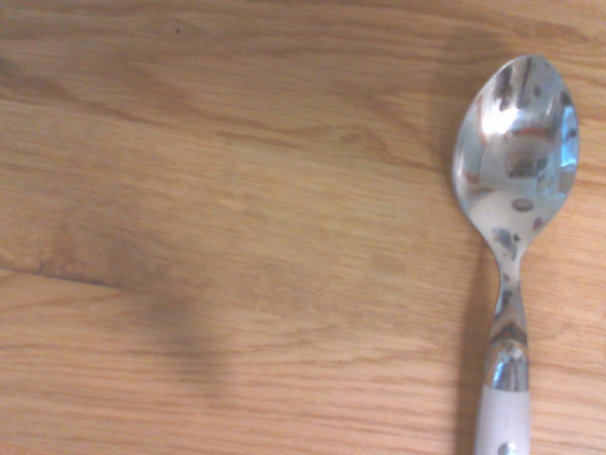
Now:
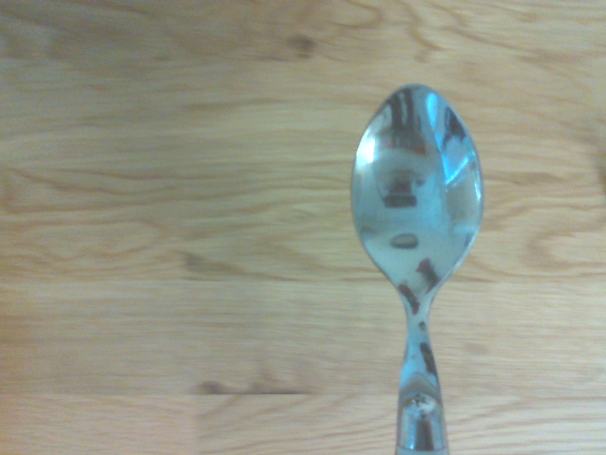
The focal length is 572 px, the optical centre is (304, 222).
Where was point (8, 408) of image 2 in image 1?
out of view
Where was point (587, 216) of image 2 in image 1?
out of view
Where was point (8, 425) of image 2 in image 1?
out of view
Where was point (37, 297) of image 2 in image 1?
out of view
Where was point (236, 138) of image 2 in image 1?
out of view
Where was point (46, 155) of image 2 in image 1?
out of view
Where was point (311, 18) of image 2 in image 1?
out of view
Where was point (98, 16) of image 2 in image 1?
out of view
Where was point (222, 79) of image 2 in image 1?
out of view
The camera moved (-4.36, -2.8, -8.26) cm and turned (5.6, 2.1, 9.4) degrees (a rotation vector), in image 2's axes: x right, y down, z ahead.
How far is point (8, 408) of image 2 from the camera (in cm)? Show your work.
Match in image 1: out of view, so can't triangulate
Depth ≈ 26.2 cm
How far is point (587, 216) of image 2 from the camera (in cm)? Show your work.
Match in image 1: out of view, so can't triangulate
Depth ≈ 25.6 cm
